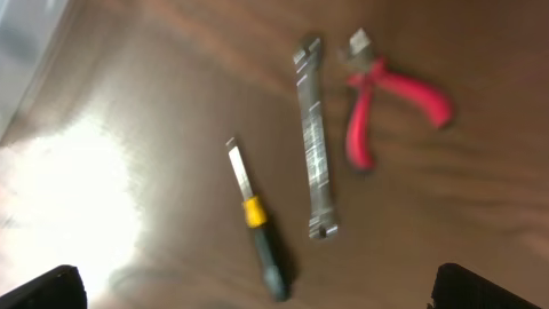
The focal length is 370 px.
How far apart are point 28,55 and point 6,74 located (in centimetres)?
2.3

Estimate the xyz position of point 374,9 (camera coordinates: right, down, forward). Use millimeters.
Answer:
(74, -108, 281)

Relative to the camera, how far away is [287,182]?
313mm

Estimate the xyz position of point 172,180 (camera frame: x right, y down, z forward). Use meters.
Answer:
(-0.085, 0.021, 0.303)

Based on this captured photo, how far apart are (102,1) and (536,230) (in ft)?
1.356

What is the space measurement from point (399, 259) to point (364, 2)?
0.222 m

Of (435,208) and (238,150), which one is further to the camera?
(435,208)

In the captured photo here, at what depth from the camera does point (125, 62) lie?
10.79 inches

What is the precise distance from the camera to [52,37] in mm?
264

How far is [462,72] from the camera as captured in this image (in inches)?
11.84

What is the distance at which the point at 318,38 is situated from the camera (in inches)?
11.14

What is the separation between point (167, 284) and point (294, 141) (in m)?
0.174

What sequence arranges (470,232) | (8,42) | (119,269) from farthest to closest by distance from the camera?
(470,232) → (119,269) → (8,42)

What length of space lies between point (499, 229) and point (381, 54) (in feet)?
0.640

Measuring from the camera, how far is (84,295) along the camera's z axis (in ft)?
0.308

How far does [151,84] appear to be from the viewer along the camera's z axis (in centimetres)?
28.0

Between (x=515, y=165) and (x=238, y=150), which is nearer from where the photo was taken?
(x=238, y=150)

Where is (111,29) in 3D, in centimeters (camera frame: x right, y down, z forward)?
(-12.0, -9.2, 26.7)

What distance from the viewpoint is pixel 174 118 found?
28.9 centimetres

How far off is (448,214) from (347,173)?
10.2cm

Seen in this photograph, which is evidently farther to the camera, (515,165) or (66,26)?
(515,165)

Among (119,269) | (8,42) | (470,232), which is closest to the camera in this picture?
(8,42)

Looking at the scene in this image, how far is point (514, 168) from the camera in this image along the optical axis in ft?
1.077
